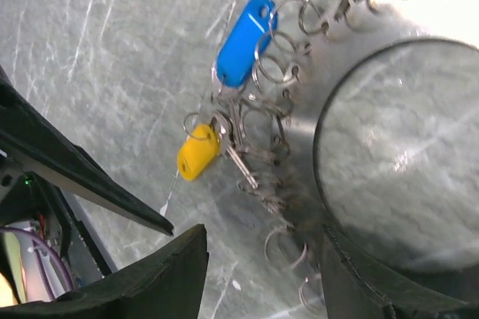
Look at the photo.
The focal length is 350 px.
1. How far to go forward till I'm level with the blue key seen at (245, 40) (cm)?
Roughly 8.8cm ahead of the tips.
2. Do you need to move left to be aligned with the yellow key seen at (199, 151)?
Yes
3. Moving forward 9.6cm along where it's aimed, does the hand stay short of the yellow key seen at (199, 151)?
No
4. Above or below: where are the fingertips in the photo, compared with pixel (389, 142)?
In the photo, the fingertips are below pixel (389, 142).
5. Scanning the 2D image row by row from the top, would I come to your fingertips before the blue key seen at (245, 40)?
No.
